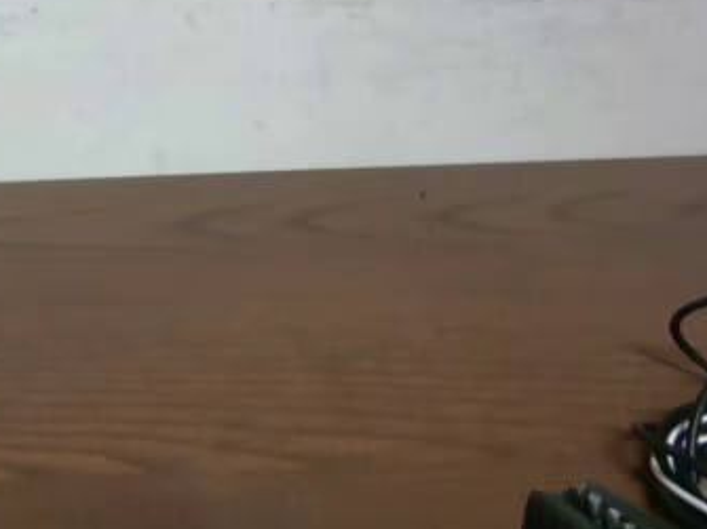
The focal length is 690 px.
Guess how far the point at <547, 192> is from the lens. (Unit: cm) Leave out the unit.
58.7

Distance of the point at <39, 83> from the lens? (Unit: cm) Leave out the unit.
53.7

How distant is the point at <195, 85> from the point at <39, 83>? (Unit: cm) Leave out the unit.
12.9

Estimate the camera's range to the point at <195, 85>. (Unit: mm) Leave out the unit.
561

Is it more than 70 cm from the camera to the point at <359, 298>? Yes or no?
No.

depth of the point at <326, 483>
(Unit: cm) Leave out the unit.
30.7

